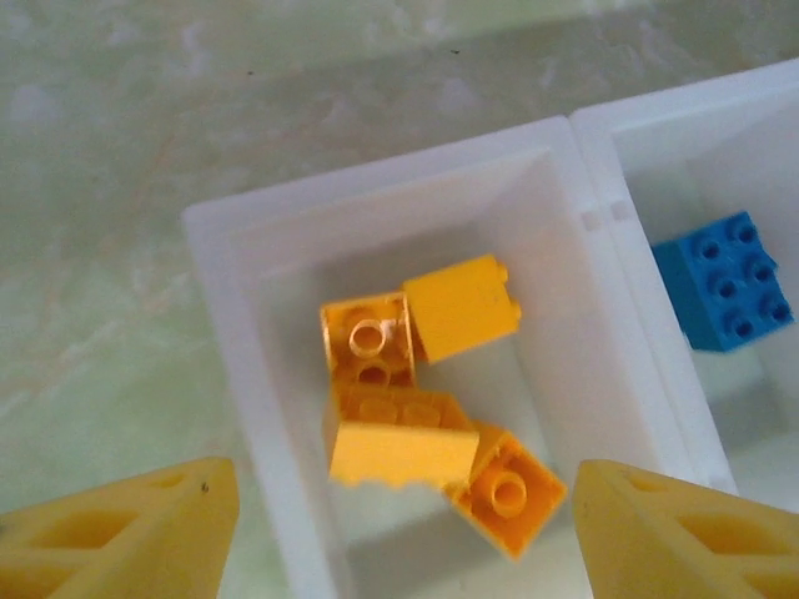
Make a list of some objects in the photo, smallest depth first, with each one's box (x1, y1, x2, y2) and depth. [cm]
1. yellow toy brick: [325, 384, 479, 488], 15.7 cm
2. yellow toy brick: [446, 421, 567, 559], 17.4 cm
3. white plastic bin: [185, 117, 712, 599], 17.6 cm
4. blue toy brick: [653, 212, 794, 352], 18.7 cm
5. yellow toy brick: [403, 256, 521, 363], 18.7 cm
6. yellow toy brick: [321, 292, 416, 387], 18.7 cm
7. white plastic bin: [572, 60, 799, 510], 23.3 cm

